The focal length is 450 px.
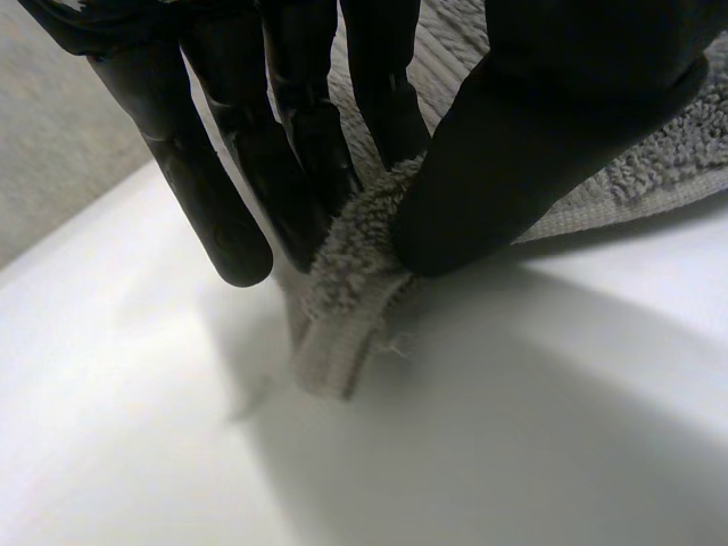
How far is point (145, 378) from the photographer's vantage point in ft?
0.566

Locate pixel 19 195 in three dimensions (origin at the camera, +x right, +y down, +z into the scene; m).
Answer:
(-0.426, -0.101, 0.546)

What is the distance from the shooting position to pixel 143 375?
174 millimetres

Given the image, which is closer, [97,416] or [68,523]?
[68,523]

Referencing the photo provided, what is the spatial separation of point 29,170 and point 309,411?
605mm

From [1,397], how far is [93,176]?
1.397 feet

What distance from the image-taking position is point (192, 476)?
12.2cm

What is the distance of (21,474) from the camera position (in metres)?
0.167

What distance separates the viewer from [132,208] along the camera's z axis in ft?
1.401

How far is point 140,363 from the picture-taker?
0.183m

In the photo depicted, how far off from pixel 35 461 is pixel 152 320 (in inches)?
2.71

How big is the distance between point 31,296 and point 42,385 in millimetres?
194

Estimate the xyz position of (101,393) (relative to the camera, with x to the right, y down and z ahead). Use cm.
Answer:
(-10.8, 4.8, 18.1)

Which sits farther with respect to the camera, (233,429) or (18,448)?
(18,448)

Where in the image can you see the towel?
(347,308)

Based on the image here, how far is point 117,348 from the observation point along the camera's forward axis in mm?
204

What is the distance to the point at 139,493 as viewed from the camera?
0.127 meters

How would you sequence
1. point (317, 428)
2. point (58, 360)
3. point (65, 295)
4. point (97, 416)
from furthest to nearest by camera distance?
point (65, 295) → point (58, 360) → point (97, 416) → point (317, 428)
